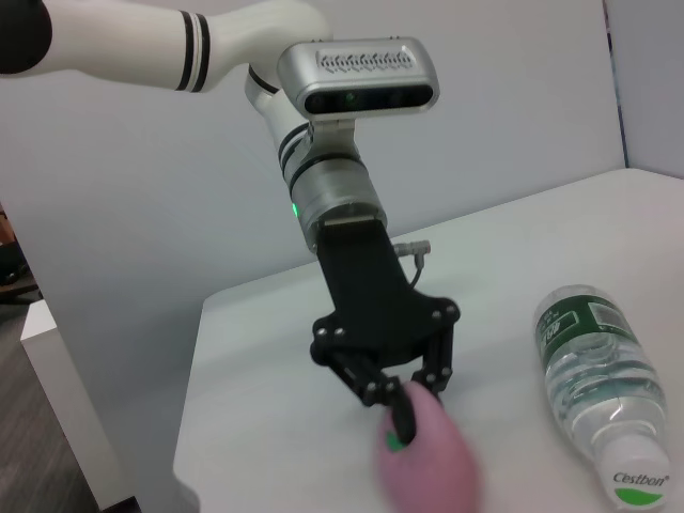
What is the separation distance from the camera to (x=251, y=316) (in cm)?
71.8

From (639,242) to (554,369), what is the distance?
316mm

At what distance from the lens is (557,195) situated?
0.85m

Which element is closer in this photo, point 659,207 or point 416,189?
point 659,207

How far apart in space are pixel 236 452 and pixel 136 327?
0.45 meters

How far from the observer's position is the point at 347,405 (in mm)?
487

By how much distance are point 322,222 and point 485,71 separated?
1.552 ft

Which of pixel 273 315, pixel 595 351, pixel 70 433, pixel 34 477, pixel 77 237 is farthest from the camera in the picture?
pixel 34 477

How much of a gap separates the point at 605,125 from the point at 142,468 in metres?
0.79

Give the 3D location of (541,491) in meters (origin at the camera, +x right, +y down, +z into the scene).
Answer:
(0.103, 0.126, 0.352)

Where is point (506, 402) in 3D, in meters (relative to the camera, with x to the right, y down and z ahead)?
(0.105, 0.097, 0.438)

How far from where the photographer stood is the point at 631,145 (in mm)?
856

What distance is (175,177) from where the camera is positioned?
0.81 meters

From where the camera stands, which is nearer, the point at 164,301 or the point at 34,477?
the point at 164,301

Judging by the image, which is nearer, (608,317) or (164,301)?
(608,317)

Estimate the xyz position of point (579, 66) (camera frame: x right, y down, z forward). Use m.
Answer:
(0.293, -0.244, 0.832)

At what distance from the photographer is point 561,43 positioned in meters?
0.82

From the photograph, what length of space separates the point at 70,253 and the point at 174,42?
0.47m

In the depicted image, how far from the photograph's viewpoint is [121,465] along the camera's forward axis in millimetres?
924

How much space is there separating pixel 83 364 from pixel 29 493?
41.00 inches

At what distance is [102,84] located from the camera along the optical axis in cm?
76.2

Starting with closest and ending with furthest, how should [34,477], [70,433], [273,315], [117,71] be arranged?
[117,71]
[273,315]
[70,433]
[34,477]

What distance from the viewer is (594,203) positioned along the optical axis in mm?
775
